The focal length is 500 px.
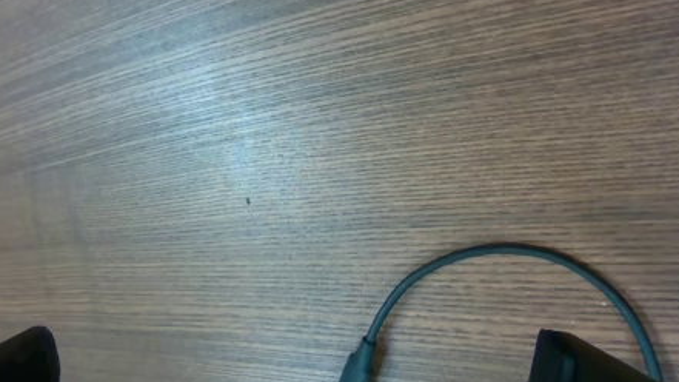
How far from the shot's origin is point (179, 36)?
24.9 centimetres

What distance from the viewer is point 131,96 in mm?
267

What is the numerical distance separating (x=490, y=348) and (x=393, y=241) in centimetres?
5.8

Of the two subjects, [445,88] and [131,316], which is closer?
[445,88]

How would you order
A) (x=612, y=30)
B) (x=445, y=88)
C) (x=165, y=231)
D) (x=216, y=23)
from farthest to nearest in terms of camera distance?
(x=165, y=231)
(x=216, y=23)
(x=445, y=88)
(x=612, y=30)

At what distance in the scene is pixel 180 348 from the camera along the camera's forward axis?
278 mm

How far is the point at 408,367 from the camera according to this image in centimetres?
22.7

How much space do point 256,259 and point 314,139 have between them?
2.72 inches

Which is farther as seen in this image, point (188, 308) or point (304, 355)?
point (188, 308)

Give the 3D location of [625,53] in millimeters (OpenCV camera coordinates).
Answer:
(99, -48, 179)

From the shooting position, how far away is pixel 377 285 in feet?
0.745

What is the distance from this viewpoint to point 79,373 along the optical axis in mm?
316

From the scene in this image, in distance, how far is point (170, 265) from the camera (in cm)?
27.3

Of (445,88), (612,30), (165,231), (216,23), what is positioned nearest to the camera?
(612,30)

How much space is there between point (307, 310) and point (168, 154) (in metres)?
0.110

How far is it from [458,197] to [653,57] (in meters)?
0.083

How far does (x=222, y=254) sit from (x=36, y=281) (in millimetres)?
157

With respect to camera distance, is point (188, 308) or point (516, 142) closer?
point (516, 142)

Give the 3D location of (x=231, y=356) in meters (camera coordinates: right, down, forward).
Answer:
(-0.057, 0.088, 0.264)

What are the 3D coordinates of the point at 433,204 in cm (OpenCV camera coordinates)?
(3.9, 0.5, 21.2)

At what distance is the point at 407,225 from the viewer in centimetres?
21.8

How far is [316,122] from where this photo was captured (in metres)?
0.227

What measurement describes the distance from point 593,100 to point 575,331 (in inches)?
3.44
